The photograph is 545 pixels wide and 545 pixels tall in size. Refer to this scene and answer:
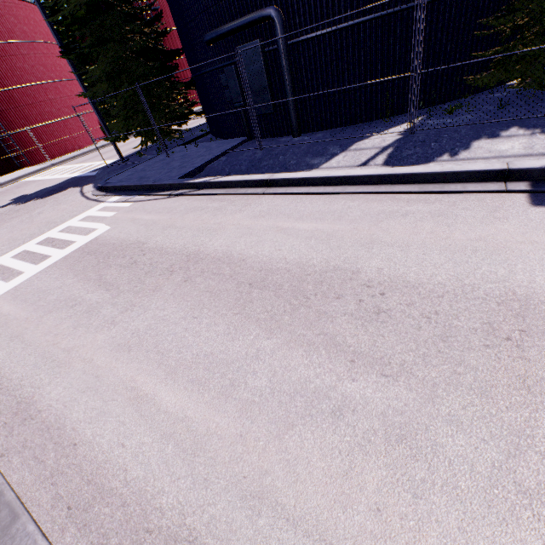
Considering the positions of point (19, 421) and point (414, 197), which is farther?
point (414, 197)

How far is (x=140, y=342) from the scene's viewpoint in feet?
12.7

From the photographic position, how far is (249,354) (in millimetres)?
3268

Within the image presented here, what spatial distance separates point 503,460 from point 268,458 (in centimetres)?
178

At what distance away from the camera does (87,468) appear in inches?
104

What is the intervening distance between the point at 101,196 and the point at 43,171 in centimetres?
1701

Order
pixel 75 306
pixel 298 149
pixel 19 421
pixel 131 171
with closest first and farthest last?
pixel 19 421, pixel 75 306, pixel 298 149, pixel 131 171

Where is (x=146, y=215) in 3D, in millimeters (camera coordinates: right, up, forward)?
(-3706, 1671, 8039)

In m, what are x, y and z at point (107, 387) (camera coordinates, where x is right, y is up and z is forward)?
(-2.04, -1.42, 3.37)

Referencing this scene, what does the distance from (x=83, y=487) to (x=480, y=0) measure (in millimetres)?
14448

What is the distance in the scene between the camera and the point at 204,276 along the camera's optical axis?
190 inches

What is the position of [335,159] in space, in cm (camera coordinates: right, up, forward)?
(194, 350, 845)

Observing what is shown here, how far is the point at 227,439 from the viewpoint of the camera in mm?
2559

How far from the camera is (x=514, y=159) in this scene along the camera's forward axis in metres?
6.02

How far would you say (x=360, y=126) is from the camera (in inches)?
396

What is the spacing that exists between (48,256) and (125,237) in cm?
222

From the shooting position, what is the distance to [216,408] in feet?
9.29

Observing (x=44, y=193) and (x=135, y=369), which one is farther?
(x=44, y=193)

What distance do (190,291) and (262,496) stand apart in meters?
3.09

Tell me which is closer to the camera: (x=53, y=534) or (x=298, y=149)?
(x=53, y=534)

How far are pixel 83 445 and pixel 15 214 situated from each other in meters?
14.1

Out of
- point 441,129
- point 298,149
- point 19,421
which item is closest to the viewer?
point 19,421

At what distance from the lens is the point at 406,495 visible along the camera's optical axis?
1976 mm
